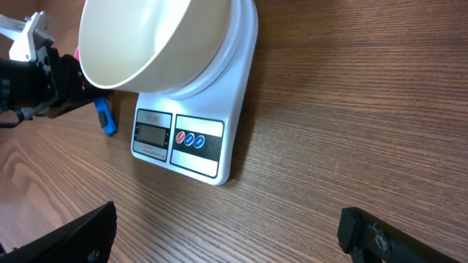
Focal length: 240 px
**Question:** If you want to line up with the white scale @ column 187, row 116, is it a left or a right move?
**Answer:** left

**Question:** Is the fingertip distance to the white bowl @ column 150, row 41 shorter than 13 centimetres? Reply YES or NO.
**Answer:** NO

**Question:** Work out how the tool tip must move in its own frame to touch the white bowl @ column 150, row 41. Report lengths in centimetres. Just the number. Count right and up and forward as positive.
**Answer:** [-9.6, 5.2, 22.0]

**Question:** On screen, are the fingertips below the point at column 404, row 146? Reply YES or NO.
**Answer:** YES

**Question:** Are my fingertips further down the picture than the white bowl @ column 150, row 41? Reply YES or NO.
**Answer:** YES

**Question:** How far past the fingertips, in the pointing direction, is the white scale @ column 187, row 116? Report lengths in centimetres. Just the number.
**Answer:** 15.9

